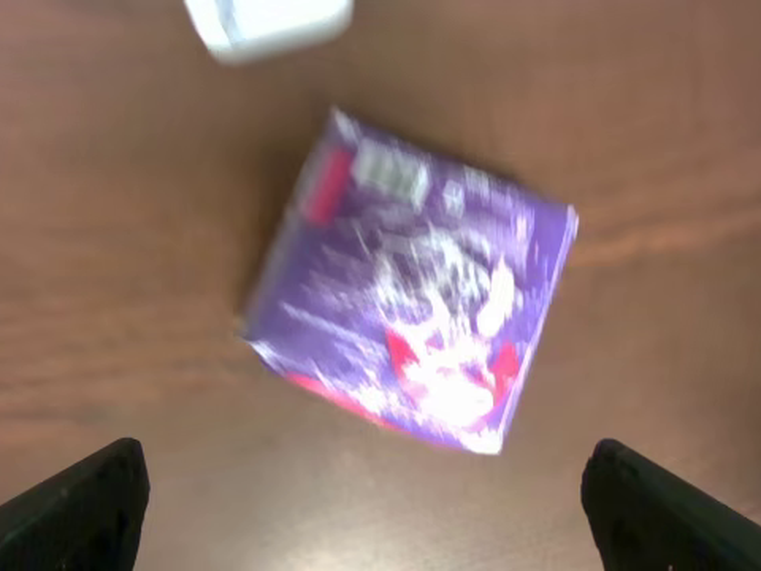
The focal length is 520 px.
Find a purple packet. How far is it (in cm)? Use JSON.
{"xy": [403, 294], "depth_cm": 22.1}
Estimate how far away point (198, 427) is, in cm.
26.5
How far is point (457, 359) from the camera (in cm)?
22.3
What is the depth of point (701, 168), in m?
0.312
